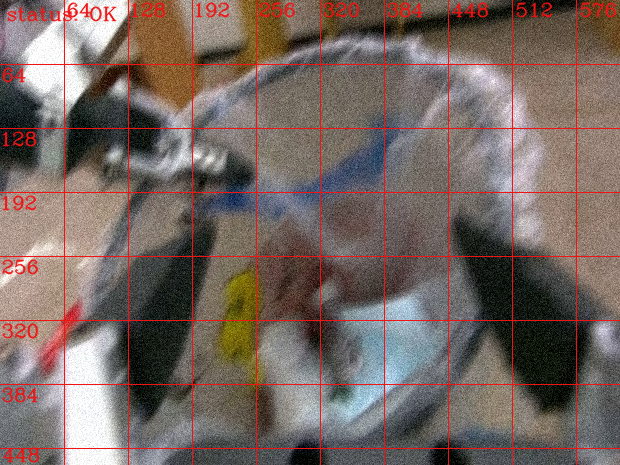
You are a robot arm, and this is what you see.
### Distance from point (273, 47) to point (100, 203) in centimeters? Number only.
95.3

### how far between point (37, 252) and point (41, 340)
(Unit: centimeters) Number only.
38.7

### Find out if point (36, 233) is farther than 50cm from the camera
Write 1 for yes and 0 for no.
1

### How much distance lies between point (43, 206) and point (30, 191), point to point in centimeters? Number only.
18.9

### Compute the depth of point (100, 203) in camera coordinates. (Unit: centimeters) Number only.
113.0

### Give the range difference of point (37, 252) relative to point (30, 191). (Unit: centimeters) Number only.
-31.7

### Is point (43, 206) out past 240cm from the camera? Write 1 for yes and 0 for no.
0

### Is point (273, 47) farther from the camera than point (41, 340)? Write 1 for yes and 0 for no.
1

